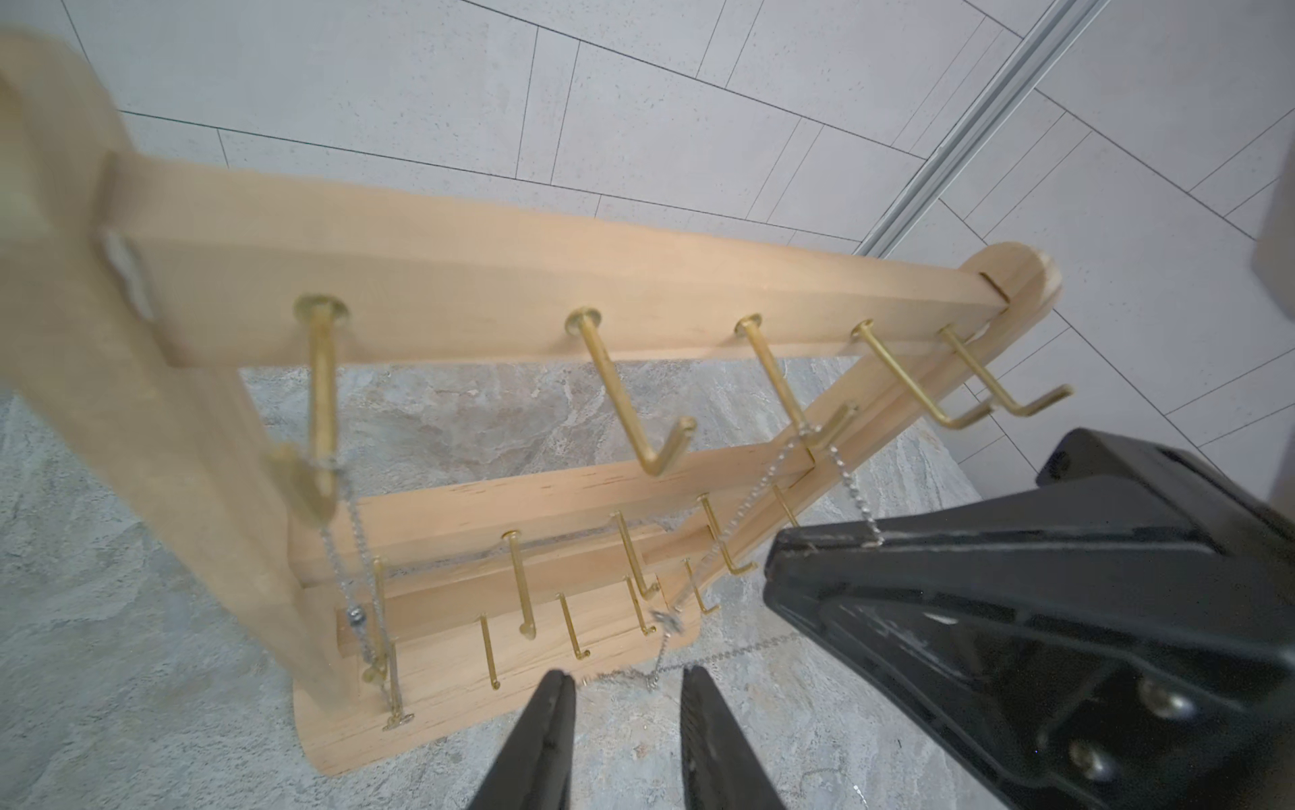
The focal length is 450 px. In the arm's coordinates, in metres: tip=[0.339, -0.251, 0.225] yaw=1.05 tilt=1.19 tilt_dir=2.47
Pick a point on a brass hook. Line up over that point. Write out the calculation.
Brass hook: pixel (582, 322)
Where the gripper would land: (496, 770)
Gap right in the picture ~ -0.027 m, ignoring height (the point only appears right of the landing spot because of the viewpoint)
Gap up in the picture ~ 0.041 m
Picture right, in the arm's axes = (cos(yaw), sin(yaw)) = (cos(1.05), sin(1.05)) = (0.498, 0.867)
Picture up, in the arm's axes = (-sin(yaw), cos(yaw)) = (-0.867, 0.498)
Move = gap right * picture right + gap up * picture up = -0.027 * (0.498, 0.867) + 0.041 * (-0.867, 0.498) = (-0.049, -0.003) m
Goal = tip + move = (0.339, -0.251) + (-0.049, -0.003) = (0.290, -0.254) m
Length of the move = sqrt((-0.049)**2 + (-0.003)**2) = 0.049 m
Lined up before the move (within 0.02 m)? 0.049 >= 0.02, so no
